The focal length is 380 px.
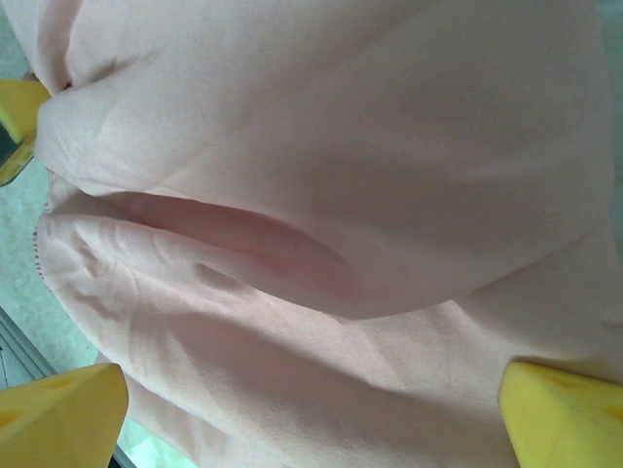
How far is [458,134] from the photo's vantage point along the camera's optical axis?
9.7 centimetres

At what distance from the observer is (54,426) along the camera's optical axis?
2.70 inches

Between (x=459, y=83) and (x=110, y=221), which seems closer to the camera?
(x=459, y=83)

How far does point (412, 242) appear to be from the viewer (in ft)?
0.345

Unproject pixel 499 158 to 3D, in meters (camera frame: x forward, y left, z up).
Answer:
(0.093, -0.046, 0.019)

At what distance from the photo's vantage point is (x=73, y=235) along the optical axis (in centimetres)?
17.4

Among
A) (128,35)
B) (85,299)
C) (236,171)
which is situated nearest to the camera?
(236,171)

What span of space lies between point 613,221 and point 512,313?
3.0 centimetres

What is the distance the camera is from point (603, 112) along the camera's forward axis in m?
0.080

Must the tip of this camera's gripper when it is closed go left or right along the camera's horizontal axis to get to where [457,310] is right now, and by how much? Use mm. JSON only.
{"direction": "right", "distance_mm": 39}

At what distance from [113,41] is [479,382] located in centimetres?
19.1

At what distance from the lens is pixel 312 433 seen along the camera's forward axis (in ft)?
0.409

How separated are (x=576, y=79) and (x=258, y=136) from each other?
8.3 cm

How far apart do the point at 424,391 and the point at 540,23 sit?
99mm

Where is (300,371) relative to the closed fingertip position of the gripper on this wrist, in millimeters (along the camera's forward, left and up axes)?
(39, 5, -11)

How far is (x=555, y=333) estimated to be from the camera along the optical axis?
0.091 metres

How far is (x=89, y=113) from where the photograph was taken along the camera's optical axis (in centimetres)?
15.2

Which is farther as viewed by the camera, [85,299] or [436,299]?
[85,299]

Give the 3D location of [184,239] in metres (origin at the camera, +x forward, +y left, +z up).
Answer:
(0.146, 0.049, 0.000)

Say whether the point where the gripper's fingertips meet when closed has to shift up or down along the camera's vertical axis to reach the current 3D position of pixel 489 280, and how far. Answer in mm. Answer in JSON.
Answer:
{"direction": "up", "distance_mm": 25}

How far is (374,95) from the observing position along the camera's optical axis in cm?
10.5

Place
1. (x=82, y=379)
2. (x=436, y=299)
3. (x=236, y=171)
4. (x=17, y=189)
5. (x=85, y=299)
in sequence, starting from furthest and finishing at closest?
1. (x=17, y=189)
2. (x=85, y=299)
3. (x=236, y=171)
4. (x=436, y=299)
5. (x=82, y=379)

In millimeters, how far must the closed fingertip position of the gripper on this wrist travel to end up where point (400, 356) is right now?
34

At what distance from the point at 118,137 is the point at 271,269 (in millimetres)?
78

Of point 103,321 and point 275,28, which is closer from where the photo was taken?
point 275,28

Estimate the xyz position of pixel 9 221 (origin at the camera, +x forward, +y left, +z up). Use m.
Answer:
(0.417, 0.333, 0.018)

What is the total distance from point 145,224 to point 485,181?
13.5cm
